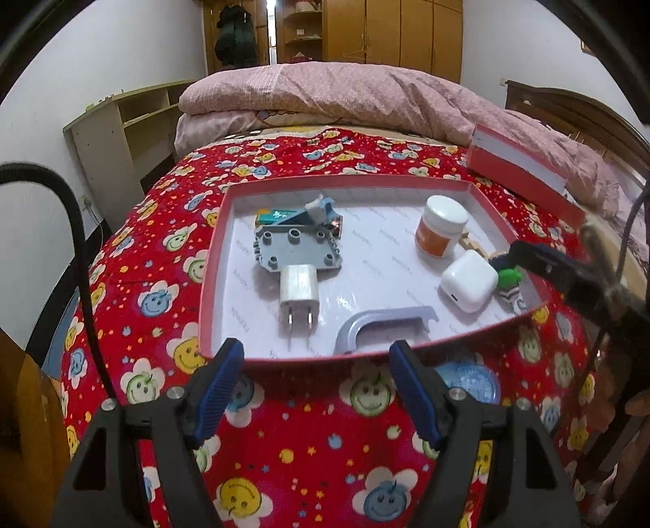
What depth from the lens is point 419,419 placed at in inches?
2.90

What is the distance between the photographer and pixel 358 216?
24.0 centimetres

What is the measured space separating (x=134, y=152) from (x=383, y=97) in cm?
145.2

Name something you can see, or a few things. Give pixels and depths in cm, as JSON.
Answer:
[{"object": "grey plate", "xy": [297, 248], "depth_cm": 19.6}, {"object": "toy", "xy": [510, 278], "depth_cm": 16.7}, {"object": "grey handle", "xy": [386, 315], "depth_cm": 15.7}, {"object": "charger plug", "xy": [299, 288], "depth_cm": 15.7}, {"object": "red tray", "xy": [211, 284], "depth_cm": 16.3}]

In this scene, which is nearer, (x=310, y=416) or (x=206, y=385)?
(x=206, y=385)

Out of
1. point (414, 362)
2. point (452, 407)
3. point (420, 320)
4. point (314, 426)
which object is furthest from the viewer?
point (420, 320)

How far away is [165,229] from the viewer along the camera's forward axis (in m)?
0.237

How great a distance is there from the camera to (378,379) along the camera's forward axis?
147 millimetres

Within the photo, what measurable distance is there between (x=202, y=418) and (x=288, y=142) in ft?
1.597

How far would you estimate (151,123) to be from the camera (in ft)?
3.831

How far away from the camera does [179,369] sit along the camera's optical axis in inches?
5.77

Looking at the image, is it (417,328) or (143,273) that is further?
(143,273)

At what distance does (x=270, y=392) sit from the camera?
143 millimetres

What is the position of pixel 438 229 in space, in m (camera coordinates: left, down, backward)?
(-0.103, -0.040, -0.186)

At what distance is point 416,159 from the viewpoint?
409 mm

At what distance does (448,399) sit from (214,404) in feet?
0.271

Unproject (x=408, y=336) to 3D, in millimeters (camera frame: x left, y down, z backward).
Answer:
(-66, 41, -164)

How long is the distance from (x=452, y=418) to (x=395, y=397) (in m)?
0.084
